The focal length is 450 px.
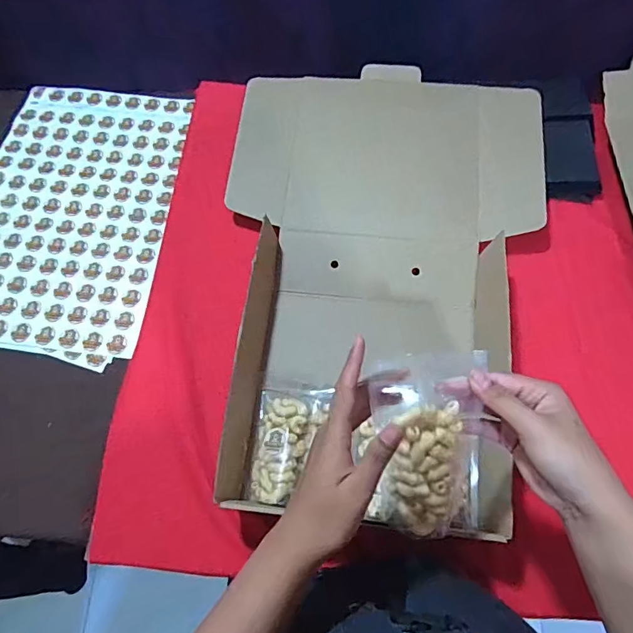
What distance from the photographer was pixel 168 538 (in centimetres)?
56.3

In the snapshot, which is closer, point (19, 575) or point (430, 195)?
point (430, 195)

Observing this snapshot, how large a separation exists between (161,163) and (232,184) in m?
0.196

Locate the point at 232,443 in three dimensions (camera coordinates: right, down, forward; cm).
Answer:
(-10.0, 15.0, 53.4)

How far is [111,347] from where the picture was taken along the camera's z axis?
27.10 inches

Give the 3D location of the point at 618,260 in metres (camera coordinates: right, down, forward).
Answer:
(0.458, -0.085, 0.684)

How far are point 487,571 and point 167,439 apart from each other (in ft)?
1.402

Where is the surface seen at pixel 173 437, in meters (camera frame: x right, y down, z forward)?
(-0.189, 0.160, 0.598)

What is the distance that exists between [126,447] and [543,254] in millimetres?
661

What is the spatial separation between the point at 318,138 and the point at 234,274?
268mm

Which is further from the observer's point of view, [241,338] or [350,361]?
[241,338]

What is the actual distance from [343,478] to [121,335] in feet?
1.628

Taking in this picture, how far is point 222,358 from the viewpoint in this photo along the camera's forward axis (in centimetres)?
64.2

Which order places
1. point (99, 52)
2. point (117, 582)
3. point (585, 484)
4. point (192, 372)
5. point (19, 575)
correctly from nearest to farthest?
point (585, 484) < point (192, 372) < point (99, 52) < point (19, 575) < point (117, 582)

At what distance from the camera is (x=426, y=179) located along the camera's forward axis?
2.383 ft

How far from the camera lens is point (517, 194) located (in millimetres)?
684

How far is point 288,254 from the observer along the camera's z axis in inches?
27.36

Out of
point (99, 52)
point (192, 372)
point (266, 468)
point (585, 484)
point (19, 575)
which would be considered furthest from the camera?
point (19, 575)

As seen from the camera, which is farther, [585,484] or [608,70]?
[608,70]

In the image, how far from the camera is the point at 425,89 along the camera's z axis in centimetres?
78.2

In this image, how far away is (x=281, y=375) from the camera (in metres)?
0.638

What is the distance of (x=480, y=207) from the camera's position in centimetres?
69.5

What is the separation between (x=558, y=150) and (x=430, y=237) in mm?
304
